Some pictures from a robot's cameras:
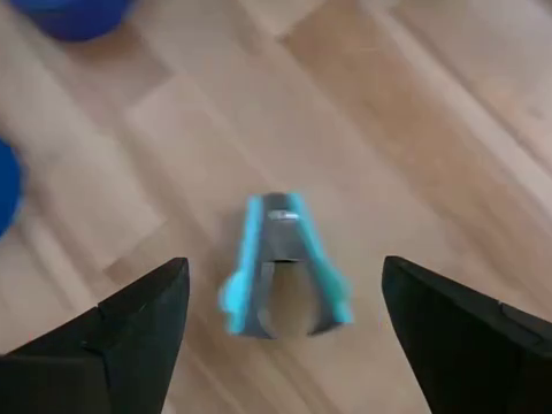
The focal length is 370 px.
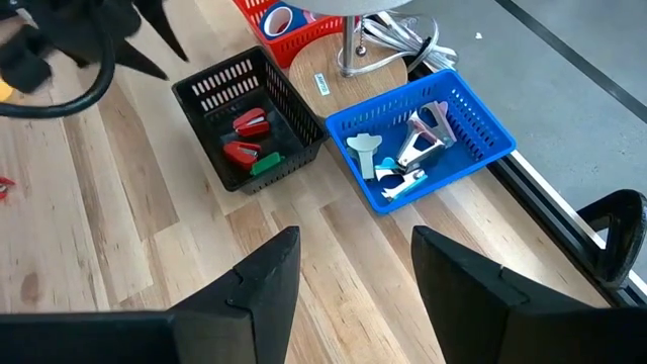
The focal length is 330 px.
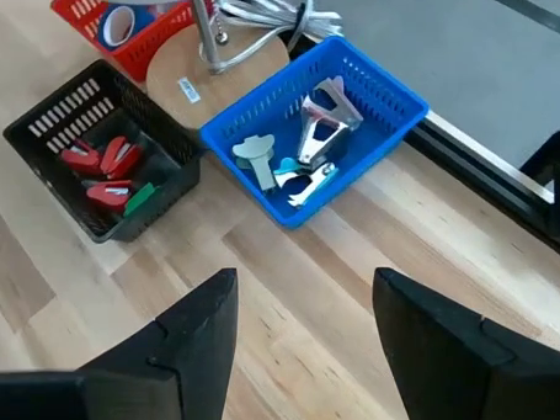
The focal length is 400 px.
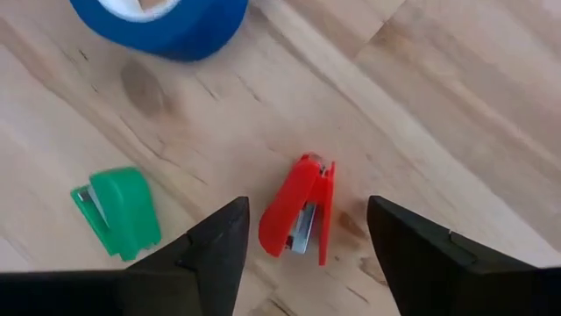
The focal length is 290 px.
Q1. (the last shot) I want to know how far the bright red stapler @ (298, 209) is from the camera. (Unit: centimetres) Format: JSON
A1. {"estimate_cm": 10.5}

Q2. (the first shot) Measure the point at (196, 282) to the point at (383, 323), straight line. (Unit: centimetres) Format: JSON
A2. {"estimate_cm": 7.6}

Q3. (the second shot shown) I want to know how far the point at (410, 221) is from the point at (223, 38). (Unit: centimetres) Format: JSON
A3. {"estimate_cm": 36.4}

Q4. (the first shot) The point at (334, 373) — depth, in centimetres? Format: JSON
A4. {"estimate_cm": 14.5}

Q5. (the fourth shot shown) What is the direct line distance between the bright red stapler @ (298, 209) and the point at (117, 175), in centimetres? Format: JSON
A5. {"estimate_cm": 7.8}

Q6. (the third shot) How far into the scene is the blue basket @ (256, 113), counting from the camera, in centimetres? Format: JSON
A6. {"estimate_cm": 35.2}

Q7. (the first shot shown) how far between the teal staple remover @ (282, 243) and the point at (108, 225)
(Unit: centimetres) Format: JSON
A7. {"estimate_cm": 7.8}

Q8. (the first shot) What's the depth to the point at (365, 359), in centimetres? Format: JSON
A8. {"estimate_cm": 14.5}

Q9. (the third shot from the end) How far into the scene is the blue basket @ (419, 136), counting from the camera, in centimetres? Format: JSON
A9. {"estimate_cm": 36.7}

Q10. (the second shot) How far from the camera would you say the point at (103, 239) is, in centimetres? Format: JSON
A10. {"estimate_cm": 34.2}

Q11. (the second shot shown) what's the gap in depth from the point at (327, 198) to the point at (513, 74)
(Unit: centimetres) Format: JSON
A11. {"estimate_cm": 113.3}

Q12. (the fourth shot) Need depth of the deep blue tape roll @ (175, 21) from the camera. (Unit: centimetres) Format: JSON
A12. {"estimate_cm": 9.3}

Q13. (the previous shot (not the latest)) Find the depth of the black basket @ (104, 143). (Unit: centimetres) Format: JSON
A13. {"estimate_cm": 39.2}

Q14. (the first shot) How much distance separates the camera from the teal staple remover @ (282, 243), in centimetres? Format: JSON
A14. {"estimate_cm": 13.6}

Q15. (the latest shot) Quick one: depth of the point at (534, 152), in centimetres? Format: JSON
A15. {"estimate_cm": 9.9}

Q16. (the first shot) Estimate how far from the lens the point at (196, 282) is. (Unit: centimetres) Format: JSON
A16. {"estimate_cm": 15.3}

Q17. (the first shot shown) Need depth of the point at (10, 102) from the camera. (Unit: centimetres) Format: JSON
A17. {"estimate_cm": 16.7}

